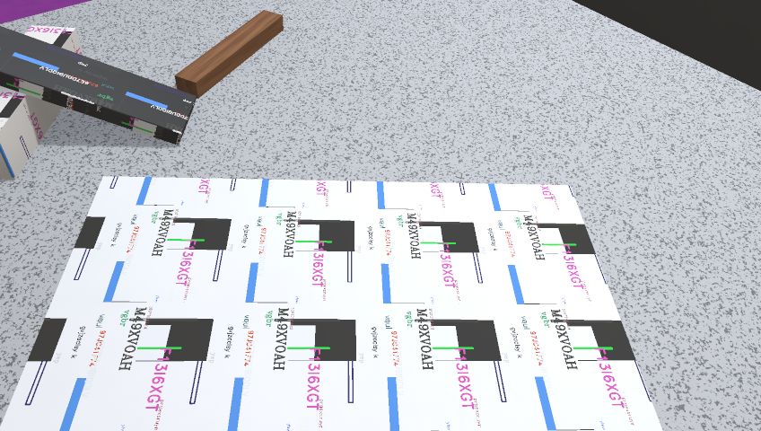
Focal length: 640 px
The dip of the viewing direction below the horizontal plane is 44 degrees.
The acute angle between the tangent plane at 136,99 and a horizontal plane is 21 degrees.
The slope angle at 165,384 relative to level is 0 degrees.
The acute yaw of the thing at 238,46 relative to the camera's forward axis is 22 degrees.
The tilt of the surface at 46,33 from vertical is 90 degrees.
